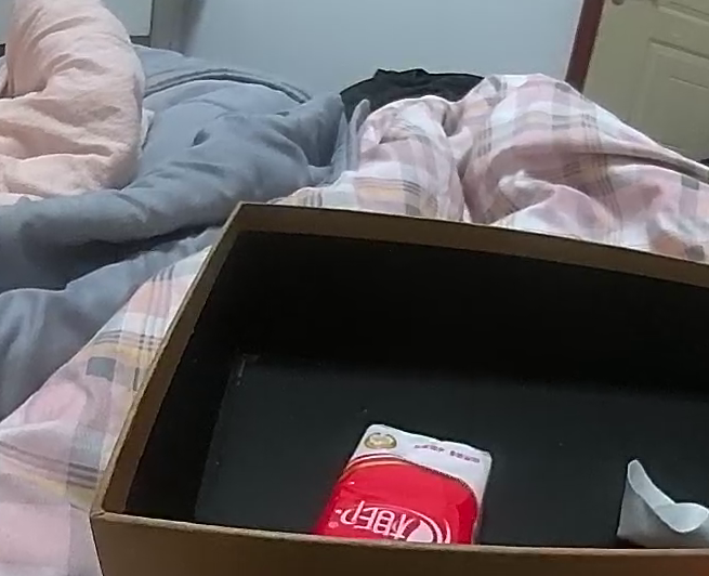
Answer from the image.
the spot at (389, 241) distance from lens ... 33 cm
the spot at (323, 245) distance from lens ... 33 cm
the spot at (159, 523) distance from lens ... 12 cm
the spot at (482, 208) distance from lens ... 54 cm
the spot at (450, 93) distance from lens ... 105 cm
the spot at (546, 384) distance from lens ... 35 cm
